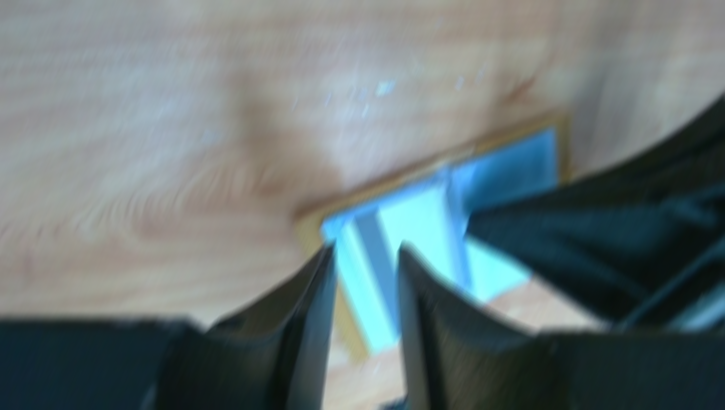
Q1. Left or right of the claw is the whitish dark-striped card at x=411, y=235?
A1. The whitish dark-striped card at x=411, y=235? right.

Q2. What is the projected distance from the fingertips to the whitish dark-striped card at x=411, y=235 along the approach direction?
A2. Approximately 36 mm.

